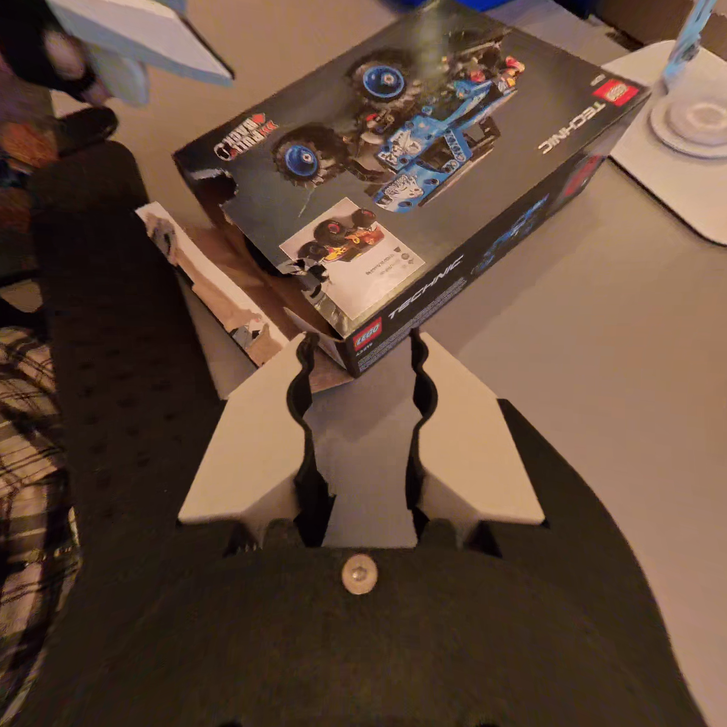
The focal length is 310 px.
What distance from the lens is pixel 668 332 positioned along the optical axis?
218 mm

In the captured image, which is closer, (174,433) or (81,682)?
(81,682)

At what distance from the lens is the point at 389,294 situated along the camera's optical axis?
163 millimetres

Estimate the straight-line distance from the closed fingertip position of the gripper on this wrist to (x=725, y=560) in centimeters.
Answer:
23.9

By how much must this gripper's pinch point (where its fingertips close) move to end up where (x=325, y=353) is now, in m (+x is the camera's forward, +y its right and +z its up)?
(0.068, -0.028, -0.008)

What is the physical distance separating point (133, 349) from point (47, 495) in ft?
0.41

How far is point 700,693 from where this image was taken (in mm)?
153

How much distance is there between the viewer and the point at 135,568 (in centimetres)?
5.3

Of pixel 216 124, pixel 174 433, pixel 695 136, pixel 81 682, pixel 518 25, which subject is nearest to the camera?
pixel 81 682

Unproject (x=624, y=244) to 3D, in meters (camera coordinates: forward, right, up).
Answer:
(0.245, 0.210, 0.095)

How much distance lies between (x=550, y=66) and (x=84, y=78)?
0.946 feet

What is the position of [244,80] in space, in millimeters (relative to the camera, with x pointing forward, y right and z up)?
(355, -139, 330)

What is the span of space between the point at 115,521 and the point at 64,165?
1.118 ft

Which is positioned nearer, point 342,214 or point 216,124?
point 342,214

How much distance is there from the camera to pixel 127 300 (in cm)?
23.7

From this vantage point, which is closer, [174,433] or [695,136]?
[174,433]

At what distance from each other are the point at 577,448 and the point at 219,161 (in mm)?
302

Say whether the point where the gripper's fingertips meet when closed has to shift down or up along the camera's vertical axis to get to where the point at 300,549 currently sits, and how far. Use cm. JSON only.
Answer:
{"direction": "down", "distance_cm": 4.7}

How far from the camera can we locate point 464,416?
8.6 centimetres

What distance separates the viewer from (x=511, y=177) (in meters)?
0.18

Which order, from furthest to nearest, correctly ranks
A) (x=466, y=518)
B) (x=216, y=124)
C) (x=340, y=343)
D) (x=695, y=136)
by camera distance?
(x=216, y=124) > (x=695, y=136) > (x=340, y=343) > (x=466, y=518)

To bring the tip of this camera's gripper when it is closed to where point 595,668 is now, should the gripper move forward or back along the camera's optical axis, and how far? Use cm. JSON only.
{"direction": "back", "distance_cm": 11.2}

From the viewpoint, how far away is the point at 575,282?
23.7 centimetres

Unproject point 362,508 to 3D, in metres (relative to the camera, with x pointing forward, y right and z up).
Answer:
(0.193, -0.001, -0.092)

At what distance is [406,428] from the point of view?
8.19 inches

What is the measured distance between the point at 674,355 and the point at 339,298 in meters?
0.24

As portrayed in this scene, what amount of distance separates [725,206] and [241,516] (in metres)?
0.40
